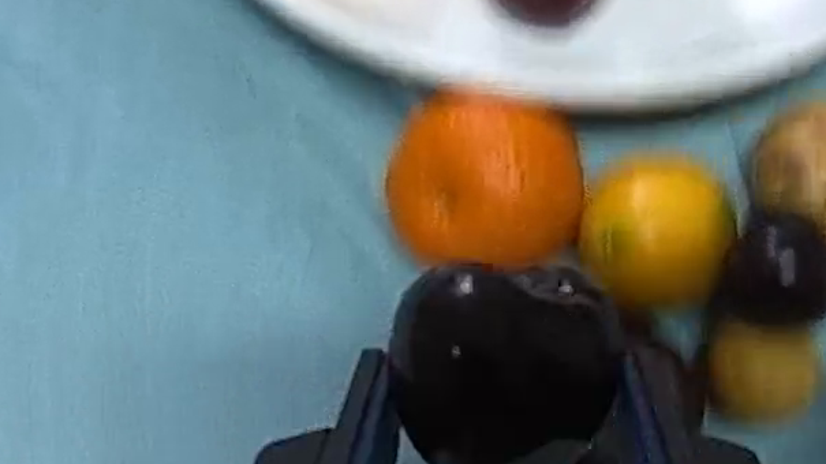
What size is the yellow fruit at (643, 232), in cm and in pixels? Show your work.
Physical span: about 3.6 cm
Edge pixels: (580, 232), (735, 232)
Apparent span = 735 - 580 = 155 px
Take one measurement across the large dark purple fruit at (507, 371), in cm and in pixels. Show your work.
Physical span: about 3.1 cm
Edge pixels: (391, 371), (619, 371)
Apparent span = 619 - 391 = 228 px
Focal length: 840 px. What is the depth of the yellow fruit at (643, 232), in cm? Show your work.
Distance = focal length * physical span / apparent span = 840 * 3.6 / 155 = 19.5 cm
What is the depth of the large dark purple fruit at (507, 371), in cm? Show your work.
Distance = focal length * physical span / apparent span = 840 * 3.1 / 228 = 11.4 cm
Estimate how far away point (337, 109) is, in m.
0.222
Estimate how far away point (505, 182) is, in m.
0.182
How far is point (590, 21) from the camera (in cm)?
23.2
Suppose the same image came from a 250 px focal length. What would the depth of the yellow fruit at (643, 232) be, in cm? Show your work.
Distance = focal length * physical span / apparent span = 250 * 3.6 / 155 = 5.8 cm
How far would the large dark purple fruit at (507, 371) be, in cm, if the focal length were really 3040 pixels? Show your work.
Distance = focal length * physical span / apparent span = 3040 * 3.1 / 228 = 41.3 cm
